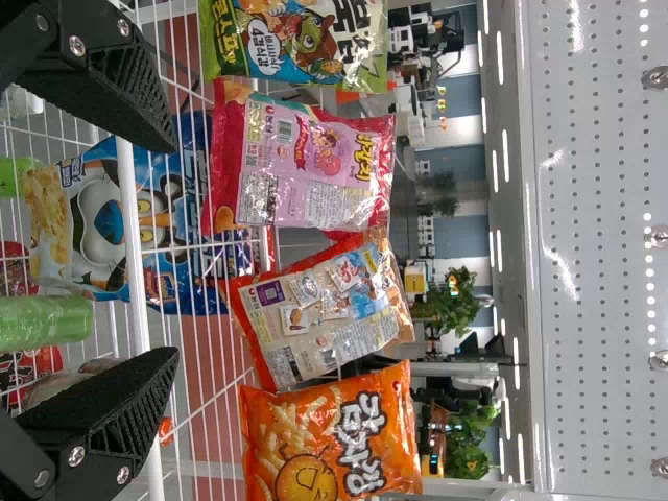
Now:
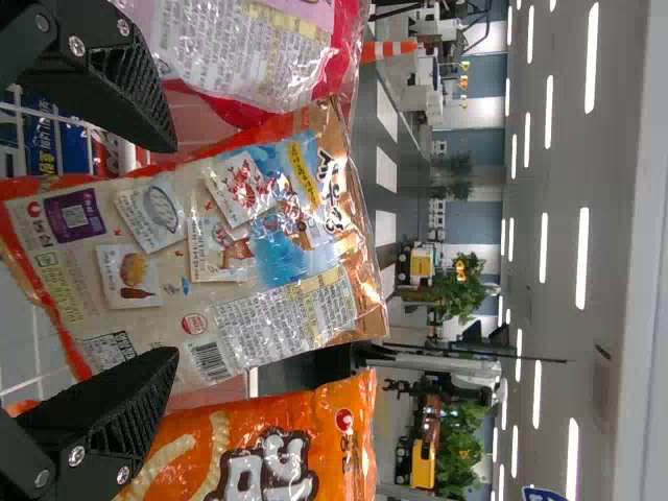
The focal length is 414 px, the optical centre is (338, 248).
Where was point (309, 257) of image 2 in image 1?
[375, 303]
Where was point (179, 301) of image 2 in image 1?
[316, 329]
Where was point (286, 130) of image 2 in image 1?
[360, 242]
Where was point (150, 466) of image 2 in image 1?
[308, 411]
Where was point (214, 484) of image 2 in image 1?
[338, 419]
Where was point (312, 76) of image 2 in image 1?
[369, 213]
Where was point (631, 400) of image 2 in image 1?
[534, 360]
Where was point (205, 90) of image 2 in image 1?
[324, 229]
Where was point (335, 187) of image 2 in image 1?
[385, 267]
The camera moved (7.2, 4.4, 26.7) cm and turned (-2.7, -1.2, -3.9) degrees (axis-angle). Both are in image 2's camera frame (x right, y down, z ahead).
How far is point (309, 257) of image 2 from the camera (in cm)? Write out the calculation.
Same point in image 1: (375, 303)
Lens distortion: small
With the camera's turn undone = (375, 303) rotated by (2.7, 1.2, 3.9) degrees = (380, 286)
Parallax in x = 380 - 309 = 71 px
Pixels from centre = 380 - 338 = 42 px
Depth = (focal length · move right - pixels from centre · move ahead) / parallax = (414 · 7.2 - 42 · 26.7) / 71 = (2980.8 - 1121.4) / 71 = 1859.4 / 71 = 26.2 cm
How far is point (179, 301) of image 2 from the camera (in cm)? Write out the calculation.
Same point in image 1: (316, 329)
Lens distortion: small
With the camera's turn undone = (316, 329) rotated by (2.7, 1.2, 3.9) degrees = (320, 307)
Parallax in x = 320 - 179 = 141 px
Pixels from centre = 320 - 338 = -18 px
Depth = (focal length · move right - pixels from centre · move ahead) / parallax = (414 · 7.2 - (-18) · 26.7) / 141 = (2980.8 - (-480.6)) / 141 = 3461.4 / 141 = 24.5 cm
